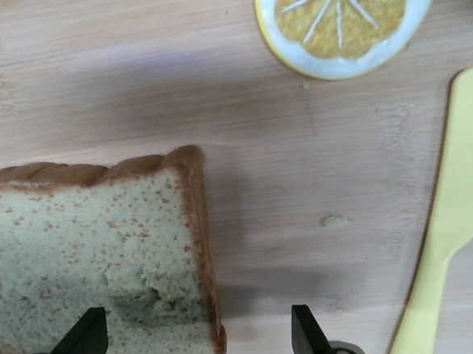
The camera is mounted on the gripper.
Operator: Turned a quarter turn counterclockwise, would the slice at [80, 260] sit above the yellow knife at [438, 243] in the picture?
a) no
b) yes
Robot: a
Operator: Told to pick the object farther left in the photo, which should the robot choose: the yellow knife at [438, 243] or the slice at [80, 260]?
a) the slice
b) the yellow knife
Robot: a
